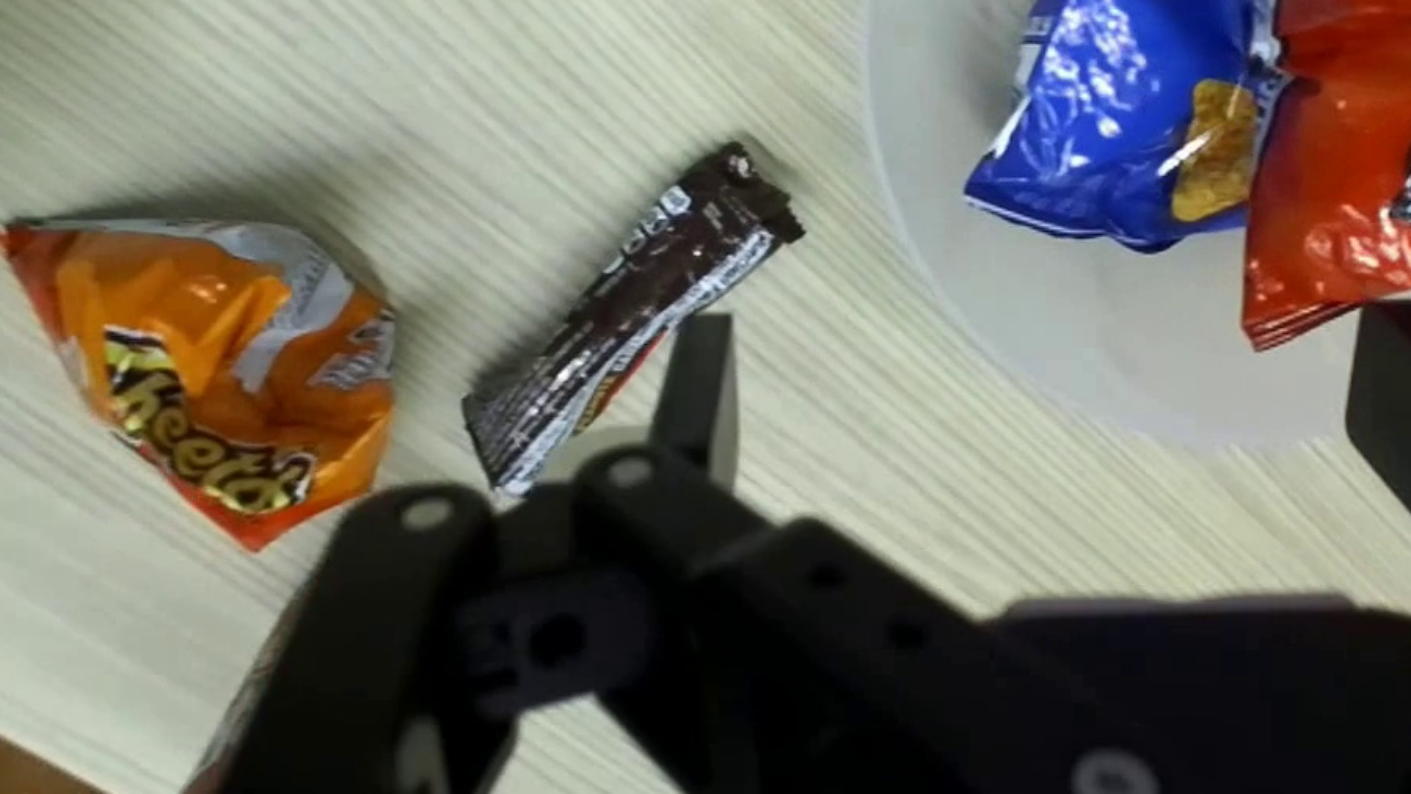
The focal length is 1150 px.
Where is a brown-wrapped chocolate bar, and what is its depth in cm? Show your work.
Location: (633, 298)
Endpoints: (476, 448), (771, 178)
Apparent size = √((771 - 476)² + (448 - 178)²) = 400 px
Actual size ≈ 11.8 cm
Depth = focal length · actual size / apparent size = 1150 · 11.8 / 400 = 33.9 cm
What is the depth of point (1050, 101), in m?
0.28
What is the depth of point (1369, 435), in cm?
15.6
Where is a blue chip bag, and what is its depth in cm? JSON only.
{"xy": [1151, 33], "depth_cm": 27.1}
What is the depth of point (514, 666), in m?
0.11
